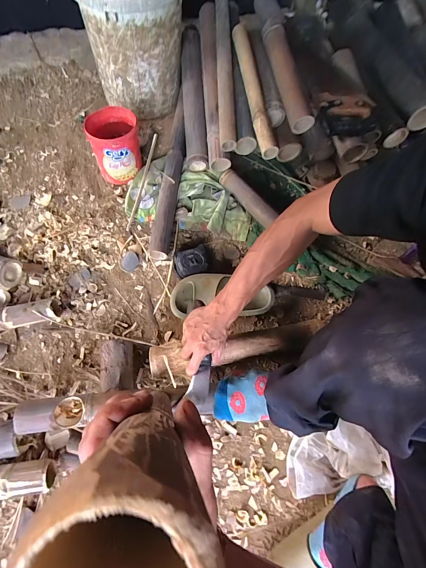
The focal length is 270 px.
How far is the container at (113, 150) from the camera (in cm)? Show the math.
Opposite edges: (112, 106), (112, 184)
Real size ≈ 23.1 cm
Apparent size = 184 − 106 = 78 px
Depth = focal length × real size ÷ apparent size = 270 × 23.1 ÷ 78 = 80.0 cm
